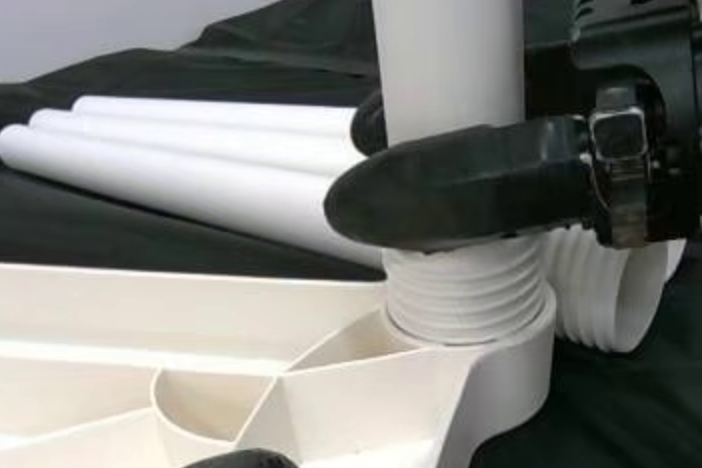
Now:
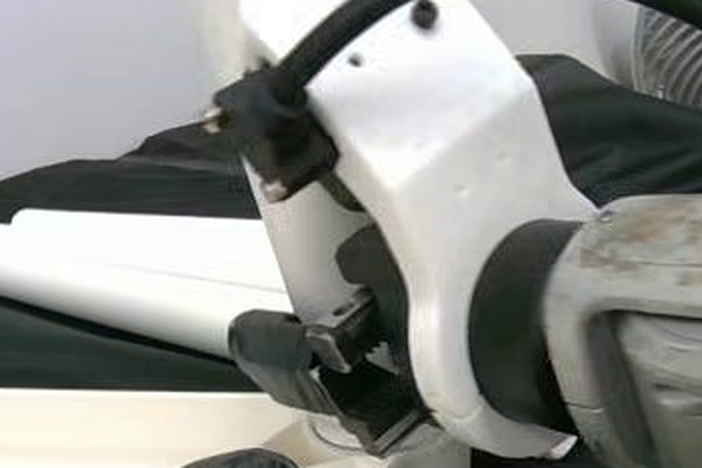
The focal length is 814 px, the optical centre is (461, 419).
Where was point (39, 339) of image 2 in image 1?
[105, 224]
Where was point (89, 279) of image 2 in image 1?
[153, 165]
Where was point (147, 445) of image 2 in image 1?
[218, 326]
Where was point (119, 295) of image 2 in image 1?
[183, 181]
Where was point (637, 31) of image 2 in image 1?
out of view
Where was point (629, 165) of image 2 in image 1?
out of view
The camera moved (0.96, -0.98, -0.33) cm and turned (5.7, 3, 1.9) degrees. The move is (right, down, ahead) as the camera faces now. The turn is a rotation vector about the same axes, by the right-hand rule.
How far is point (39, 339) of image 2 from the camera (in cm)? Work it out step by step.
In image 1: (105, 224)
Lens distortion: small
Corrected for the turn = (105, 224) rotated by (-5.7, -3, -1.9) degrees = (55, 317)
Disparity in y = 317 - 339 = -22 px
Pixels from centre = 317 - 419 = -102 px
Depth = (focal length * move down - pixels from centre * move ahead) / disparity = (814 * (-0.98) - (-102) * (-0.33)) / (-22) = (-797.72 - 33.66) / (-22) = -831.38 / (-22) = 37.8 cm
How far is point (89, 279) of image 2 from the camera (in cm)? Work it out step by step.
In image 1: (153, 165)
Lens distortion: small
Corrected for the turn = (153, 165) rotated by (-5.7, -3, -1.9) degrees = (105, 258)
Disparity in y = 258 - 279 = -21 px
Pixels from centre = 258 - 419 = -161 px
Depth = (focal length * move down - pixels from centre * move ahead) / disparity = (814 * (-0.98) - (-161) * (-0.33)) / (-21) = (-797.72 - 53.13) / (-21) = -850.85 / (-21) = 40.5 cm
